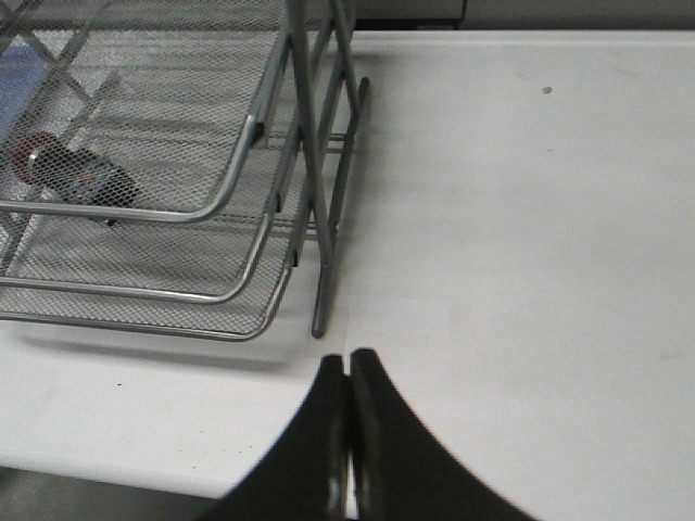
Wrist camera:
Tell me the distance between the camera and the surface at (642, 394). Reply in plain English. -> The surface at (642, 394) is at a depth of 351 millimetres.
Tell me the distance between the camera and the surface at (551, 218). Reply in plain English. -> The surface at (551, 218) is at a depth of 433 millimetres.
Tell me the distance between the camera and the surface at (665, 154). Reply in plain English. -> The surface at (665, 154) is at a depth of 455 millimetres.
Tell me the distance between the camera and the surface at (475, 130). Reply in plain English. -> The surface at (475, 130) is at a depth of 493 millimetres.
